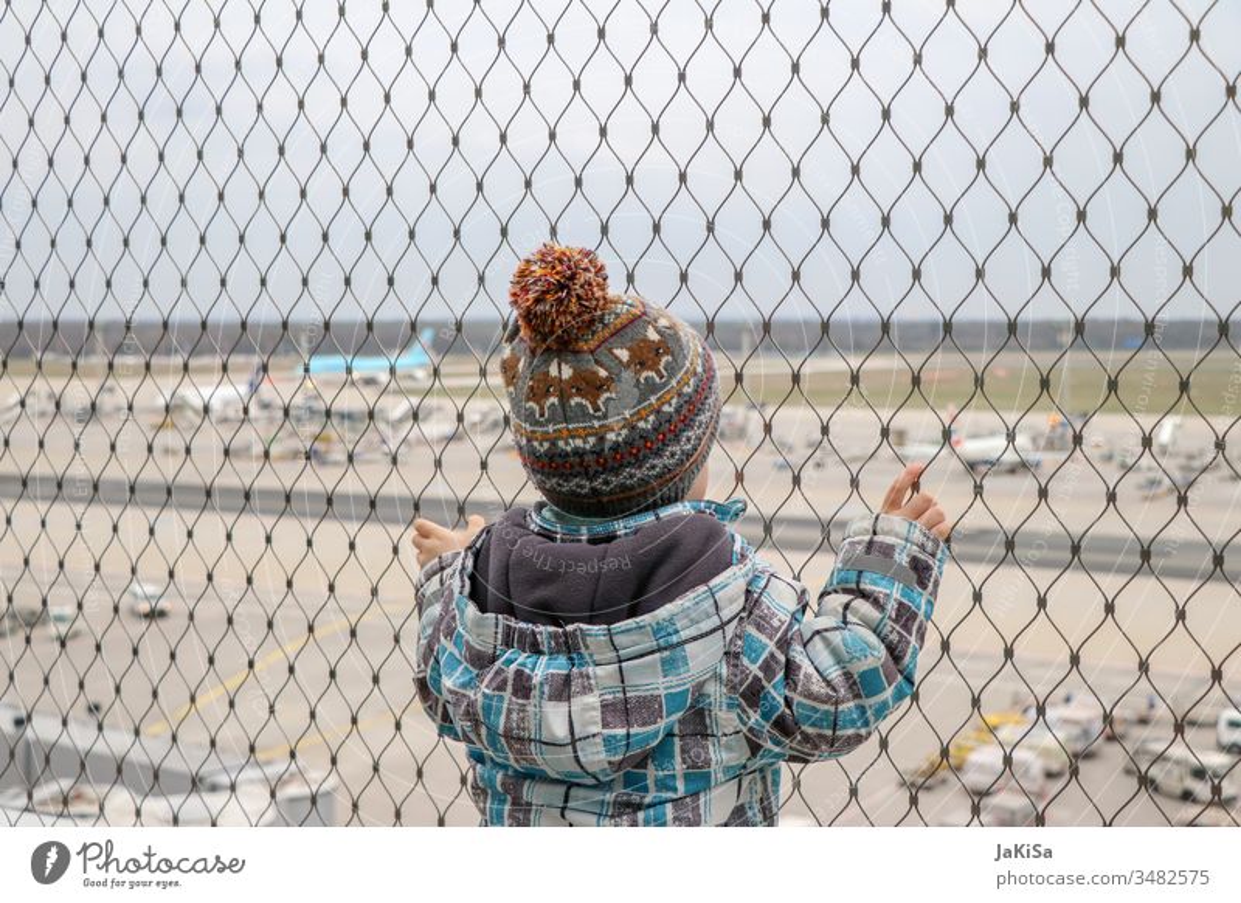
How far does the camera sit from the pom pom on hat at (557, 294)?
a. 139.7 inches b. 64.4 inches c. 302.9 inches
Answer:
b
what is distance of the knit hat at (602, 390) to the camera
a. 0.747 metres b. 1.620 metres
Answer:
b
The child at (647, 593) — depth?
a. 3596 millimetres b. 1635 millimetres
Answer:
b
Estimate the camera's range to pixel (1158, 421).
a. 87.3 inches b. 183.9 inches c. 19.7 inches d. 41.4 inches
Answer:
a
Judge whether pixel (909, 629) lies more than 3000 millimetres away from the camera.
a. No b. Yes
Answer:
a
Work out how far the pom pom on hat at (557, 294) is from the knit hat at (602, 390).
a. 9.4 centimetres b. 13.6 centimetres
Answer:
a
